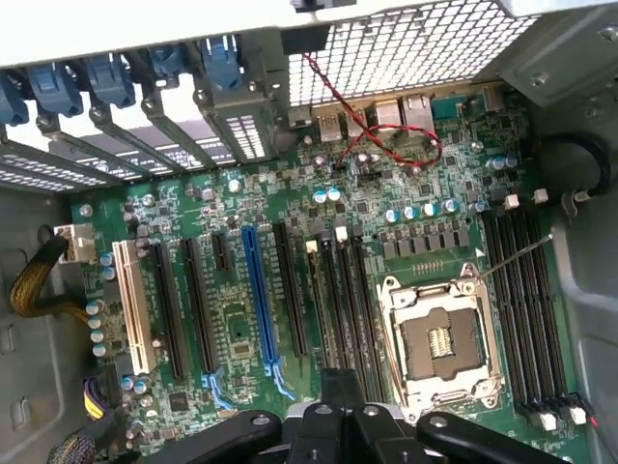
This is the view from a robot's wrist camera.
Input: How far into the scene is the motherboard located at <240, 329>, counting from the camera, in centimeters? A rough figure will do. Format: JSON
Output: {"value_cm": 26}
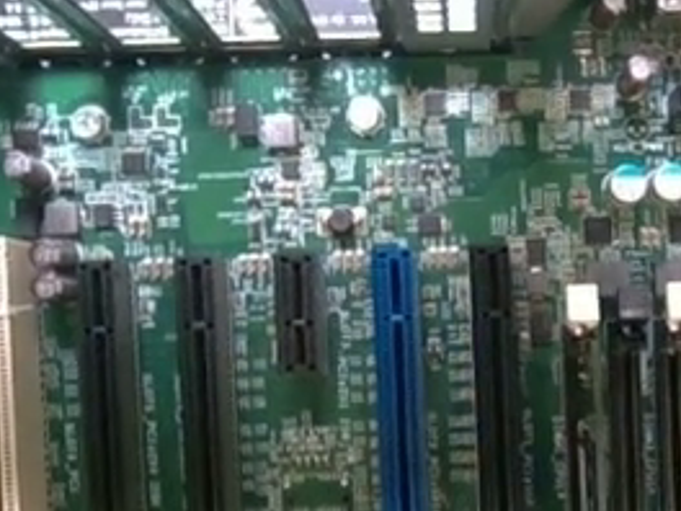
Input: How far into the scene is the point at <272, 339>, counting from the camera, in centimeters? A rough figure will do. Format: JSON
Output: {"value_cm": 23}
